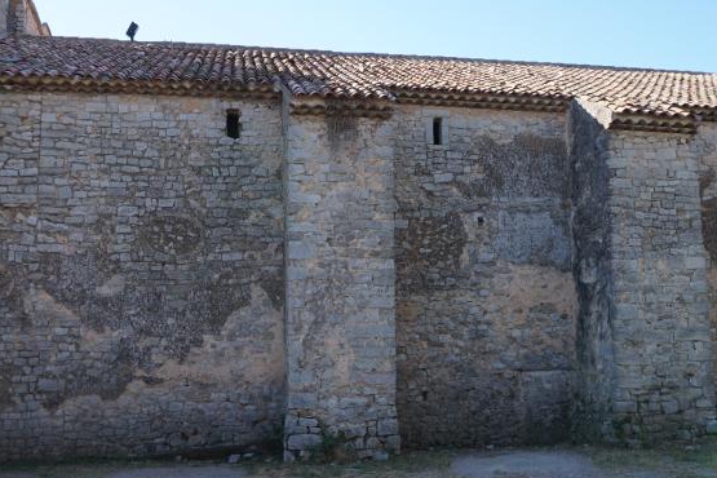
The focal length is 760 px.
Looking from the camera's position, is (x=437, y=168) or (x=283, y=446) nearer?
(x=283, y=446)

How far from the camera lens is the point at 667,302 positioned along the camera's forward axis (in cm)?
1057

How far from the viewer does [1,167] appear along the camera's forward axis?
35.4ft

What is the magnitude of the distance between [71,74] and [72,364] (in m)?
4.04

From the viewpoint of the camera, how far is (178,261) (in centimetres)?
1098

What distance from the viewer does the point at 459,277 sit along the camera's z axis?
38.2 ft

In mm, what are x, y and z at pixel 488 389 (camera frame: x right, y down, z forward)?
(2008, 2310, 11444)

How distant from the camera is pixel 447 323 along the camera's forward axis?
11498mm

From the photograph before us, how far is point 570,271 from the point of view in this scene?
11.9m

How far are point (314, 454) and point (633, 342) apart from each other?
15.3 ft

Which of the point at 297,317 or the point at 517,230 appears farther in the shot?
the point at 517,230

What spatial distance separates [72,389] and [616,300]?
7.61m

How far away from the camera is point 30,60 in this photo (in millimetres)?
11673

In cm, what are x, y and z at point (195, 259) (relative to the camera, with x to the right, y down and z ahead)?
(-231, 29, 1101)

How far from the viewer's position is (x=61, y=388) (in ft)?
34.3

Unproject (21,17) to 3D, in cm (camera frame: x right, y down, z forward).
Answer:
(-677, -445, 1593)

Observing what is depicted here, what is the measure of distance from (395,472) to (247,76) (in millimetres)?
6194

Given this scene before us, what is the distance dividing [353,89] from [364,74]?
6.32 feet

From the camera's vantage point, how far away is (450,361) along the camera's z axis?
1142cm

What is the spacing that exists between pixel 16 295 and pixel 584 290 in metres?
8.17
